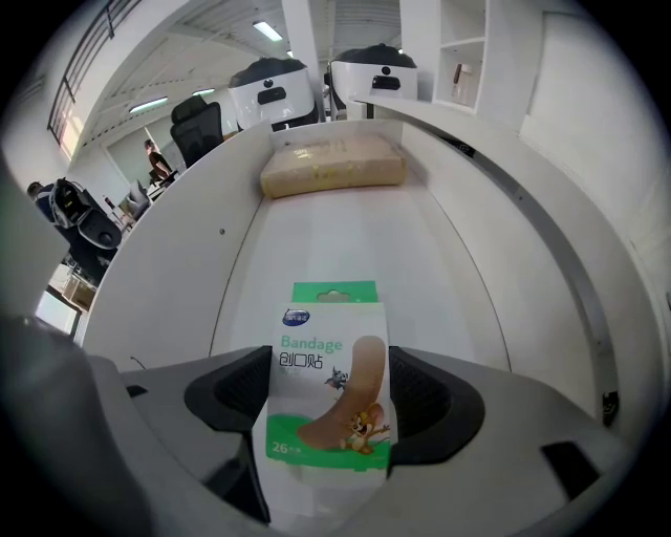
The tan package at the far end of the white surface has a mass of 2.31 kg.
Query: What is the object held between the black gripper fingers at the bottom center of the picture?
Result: It is a green and white box of bandages.
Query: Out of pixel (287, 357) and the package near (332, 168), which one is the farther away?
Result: The package near (332, 168) is further.
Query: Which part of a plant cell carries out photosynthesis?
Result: The chloroplast
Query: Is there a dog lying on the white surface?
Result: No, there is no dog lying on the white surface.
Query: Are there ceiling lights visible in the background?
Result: Yes, there are lights on the ceiling in the background.
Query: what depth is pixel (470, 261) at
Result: Estimated at 144 millimetres.
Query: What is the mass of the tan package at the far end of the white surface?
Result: The tan package has a mass of 2.31 kg.
